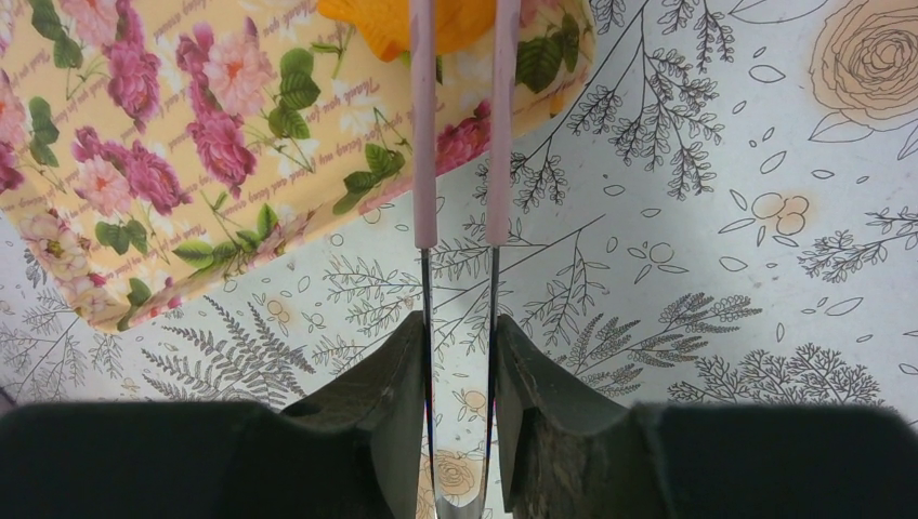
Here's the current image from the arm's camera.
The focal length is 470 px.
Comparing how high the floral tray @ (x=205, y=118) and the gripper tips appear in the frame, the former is higher.
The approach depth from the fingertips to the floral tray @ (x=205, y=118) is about 4 in.
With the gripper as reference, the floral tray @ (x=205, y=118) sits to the left.
